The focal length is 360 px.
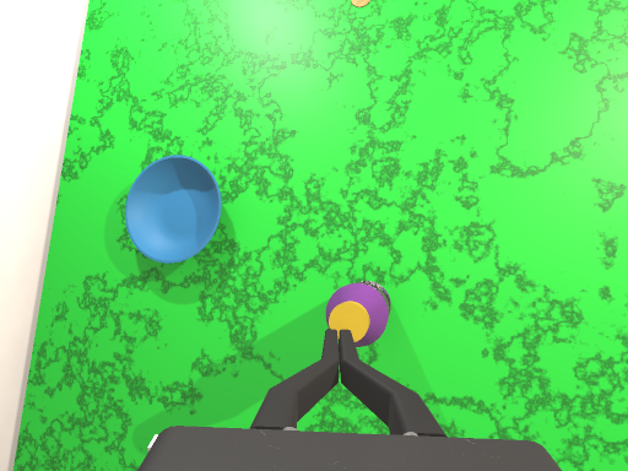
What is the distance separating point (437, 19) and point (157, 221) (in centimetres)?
44.7

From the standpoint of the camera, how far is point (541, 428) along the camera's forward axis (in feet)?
1.207

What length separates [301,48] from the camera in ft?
1.560

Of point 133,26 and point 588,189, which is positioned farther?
point 133,26

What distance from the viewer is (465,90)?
1.377 ft

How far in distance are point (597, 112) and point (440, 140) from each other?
0.533 feet

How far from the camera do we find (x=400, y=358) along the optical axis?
0.407m

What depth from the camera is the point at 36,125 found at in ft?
1.746

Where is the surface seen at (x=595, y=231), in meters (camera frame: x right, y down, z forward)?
(0.296, -0.005, 0.374)

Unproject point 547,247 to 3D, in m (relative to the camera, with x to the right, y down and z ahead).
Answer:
(0.252, 0.013, 0.383)

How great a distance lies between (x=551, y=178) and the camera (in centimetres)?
38.9

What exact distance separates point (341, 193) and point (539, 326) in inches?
10.31

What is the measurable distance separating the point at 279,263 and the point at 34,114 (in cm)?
43.5

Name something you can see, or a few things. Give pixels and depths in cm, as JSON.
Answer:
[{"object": "bowl", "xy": [173, 209], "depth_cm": 49.2}, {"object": "bottle", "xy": [357, 313], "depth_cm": 26.7}]

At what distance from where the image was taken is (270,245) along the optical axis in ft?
1.502

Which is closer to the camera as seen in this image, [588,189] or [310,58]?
[588,189]

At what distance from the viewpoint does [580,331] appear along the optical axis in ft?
1.208

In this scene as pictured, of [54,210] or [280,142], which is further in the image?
[54,210]
